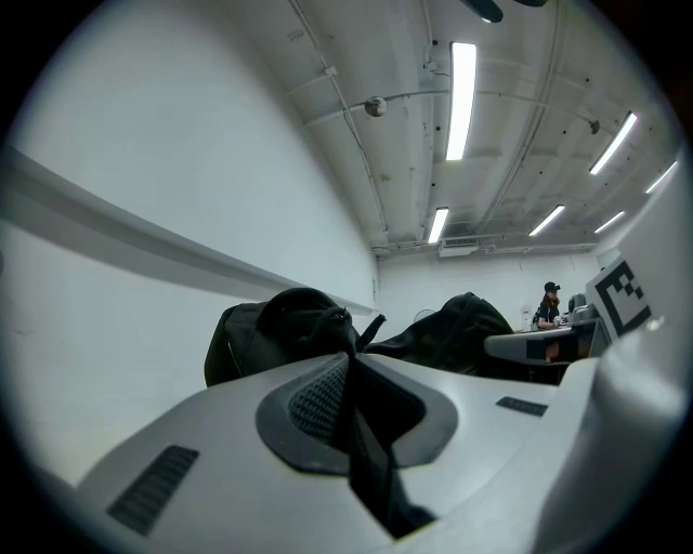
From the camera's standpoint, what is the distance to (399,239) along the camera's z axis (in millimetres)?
3856

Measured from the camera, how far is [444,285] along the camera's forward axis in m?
3.721

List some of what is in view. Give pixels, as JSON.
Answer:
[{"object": "bag", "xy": [284, 330]}]

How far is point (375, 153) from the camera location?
179.7cm

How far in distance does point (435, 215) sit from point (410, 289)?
7.029ft

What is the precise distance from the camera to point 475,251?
3.653 m

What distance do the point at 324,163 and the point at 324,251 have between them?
3.485 ft

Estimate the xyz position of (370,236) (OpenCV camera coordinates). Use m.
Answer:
(0.525, -0.828, 3.388)

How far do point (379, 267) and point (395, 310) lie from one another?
1197 mm

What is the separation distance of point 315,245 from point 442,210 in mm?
1948

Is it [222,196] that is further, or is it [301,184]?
[301,184]

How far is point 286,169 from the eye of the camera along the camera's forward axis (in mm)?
1058

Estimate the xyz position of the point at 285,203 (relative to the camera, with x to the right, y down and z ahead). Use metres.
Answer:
(-0.429, -0.505, 1.060)

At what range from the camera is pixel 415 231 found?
3.475 metres

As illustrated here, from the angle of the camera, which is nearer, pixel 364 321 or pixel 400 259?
pixel 364 321

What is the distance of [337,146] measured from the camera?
158.1 cm

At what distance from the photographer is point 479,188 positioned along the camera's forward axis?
2.188 m

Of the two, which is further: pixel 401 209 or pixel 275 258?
pixel 401 209
